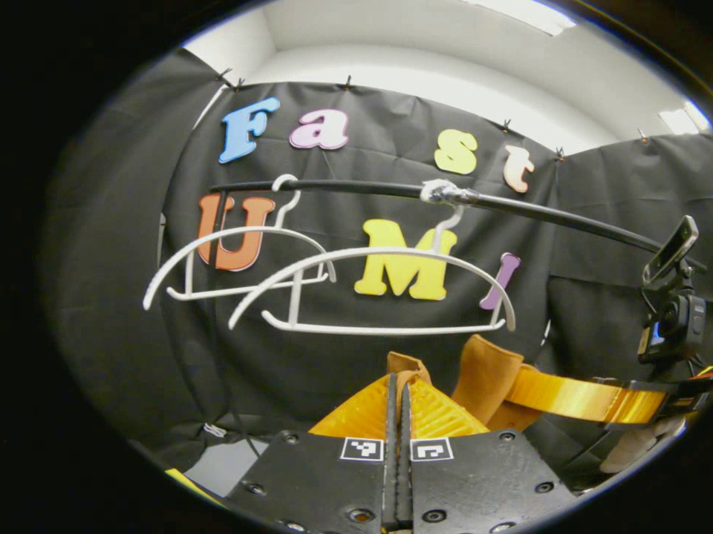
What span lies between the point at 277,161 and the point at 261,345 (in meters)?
0.751

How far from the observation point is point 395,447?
0.206 feet

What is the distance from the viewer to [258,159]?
755mm

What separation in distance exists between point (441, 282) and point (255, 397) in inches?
37.72

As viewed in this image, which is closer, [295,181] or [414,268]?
[295,181]

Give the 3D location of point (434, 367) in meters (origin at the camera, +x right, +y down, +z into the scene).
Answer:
(0.291, 0.452, 0.832)

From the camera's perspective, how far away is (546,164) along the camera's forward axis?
78.0cm

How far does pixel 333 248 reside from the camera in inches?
31.52

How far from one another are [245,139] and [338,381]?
1106 mm

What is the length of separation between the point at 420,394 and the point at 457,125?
1078 mm

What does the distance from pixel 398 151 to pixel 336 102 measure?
37.5cm

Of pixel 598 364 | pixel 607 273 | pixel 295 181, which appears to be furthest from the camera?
pixel 607 273

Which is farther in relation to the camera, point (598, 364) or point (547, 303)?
point (547, 303)

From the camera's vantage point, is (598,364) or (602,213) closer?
(598,364)

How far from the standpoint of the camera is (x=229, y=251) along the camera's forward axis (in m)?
0.788

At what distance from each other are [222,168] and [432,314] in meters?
1.015

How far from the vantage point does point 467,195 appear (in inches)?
8.54

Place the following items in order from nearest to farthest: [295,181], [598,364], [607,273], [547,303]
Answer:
[295,181] → [598,364] → [607,273] → [547,303]

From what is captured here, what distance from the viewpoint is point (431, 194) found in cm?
22.3

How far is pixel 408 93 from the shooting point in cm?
79.5

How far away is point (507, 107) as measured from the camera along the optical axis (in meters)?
0.814

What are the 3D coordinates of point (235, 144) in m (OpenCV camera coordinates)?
(-0.507, -0.530, 0.728)

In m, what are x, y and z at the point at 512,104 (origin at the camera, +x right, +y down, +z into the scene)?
(0.783, -1.066, 0.814)
